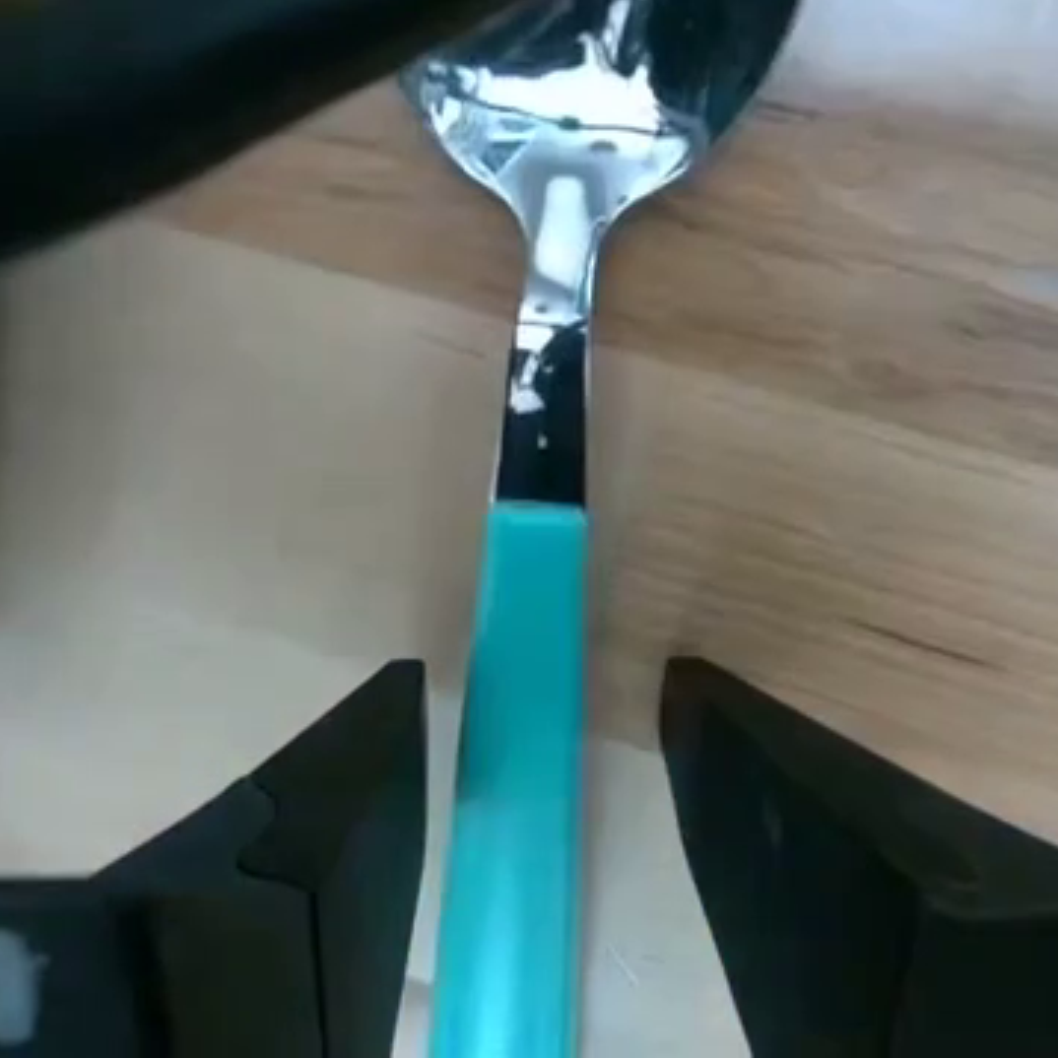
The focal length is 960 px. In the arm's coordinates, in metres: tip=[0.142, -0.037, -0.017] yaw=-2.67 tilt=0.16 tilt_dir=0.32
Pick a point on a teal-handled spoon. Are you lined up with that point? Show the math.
Teal-handled spoon: pixel (509, 675)
Spot straight below the gripper: (561, 699)
Gap right in the picture: about -0.006 m
Gap up in the picture: about 0.003 m
Picture right, in the arm's axes = (cos(yaw), sin(yaw)) = (cos(-2.67), sin(-2.67)) = (-0.891, -0.454)
Picture up, in the arm's axes = (-sin(yaw), cos(yaw)) = (0.454, -0.891)
Move = gap right * picture right + gap up * picture up = -0.006 * (-0.891, -0.454) + 0.003 * (0.454, -0.891) = (0.007, 0.000) m
Goal = tip + move = (0.142, -0.037) + (0.007, 0.000) = (0.149, -0.037) m
Distance to move = sqrt(0.007^2 + 0.000^2) = 0.007 m
Lined up (within 0.02 m)? 0.007 < 0.02, so yes
